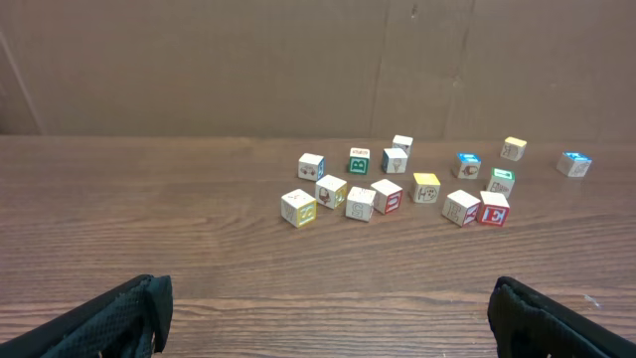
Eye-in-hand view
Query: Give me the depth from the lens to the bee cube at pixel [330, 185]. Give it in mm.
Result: Depth: 412mm.
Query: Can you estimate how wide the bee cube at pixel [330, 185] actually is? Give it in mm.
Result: Something like 40mm.
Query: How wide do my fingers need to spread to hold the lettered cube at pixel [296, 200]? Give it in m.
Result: I'd say 0.044m.
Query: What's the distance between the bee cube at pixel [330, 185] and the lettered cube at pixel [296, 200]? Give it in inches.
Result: Looks like 2.1in.
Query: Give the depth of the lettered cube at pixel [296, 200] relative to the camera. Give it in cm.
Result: Around 38.2cm.
